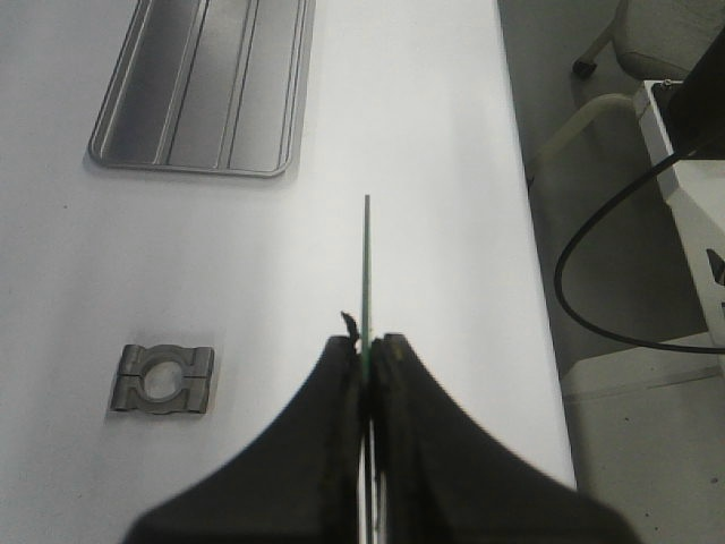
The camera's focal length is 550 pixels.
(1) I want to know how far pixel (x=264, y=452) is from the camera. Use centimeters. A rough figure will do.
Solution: Roughly 8 cm.
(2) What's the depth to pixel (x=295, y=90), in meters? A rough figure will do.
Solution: Approximately 0.46 m.
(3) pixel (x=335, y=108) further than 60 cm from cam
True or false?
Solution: false
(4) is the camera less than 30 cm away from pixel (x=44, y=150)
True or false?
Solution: false
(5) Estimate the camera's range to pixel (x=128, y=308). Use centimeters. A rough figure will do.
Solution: Pixel (x=128, y=308) sits about 36 cm away.
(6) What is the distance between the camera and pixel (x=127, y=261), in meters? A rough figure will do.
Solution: That's 0.37 m.
